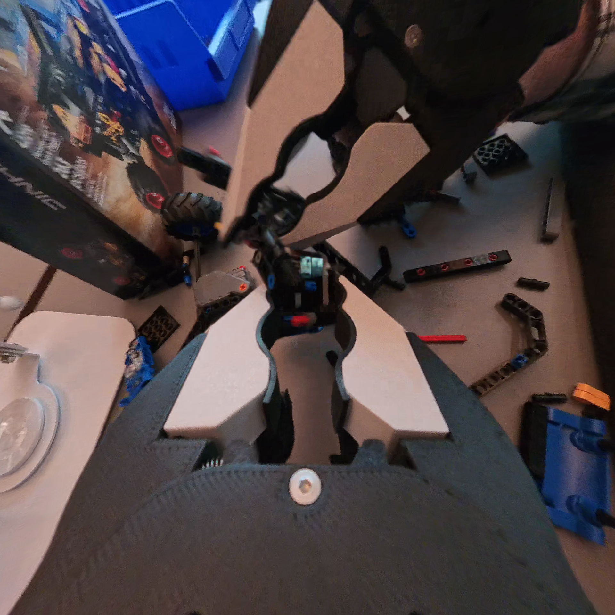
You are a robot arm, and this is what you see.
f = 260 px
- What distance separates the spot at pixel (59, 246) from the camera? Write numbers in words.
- Nineteen centimetres
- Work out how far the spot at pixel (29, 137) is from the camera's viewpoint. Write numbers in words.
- Fourteen centimetres
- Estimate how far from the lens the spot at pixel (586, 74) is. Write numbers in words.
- Fourteen centimetres
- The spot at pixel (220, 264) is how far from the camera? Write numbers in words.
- Twenty-five centimetres
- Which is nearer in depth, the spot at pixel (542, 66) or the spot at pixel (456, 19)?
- The spot at pixel (456, 19)
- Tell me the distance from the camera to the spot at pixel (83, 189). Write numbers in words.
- Seventeen centimetres
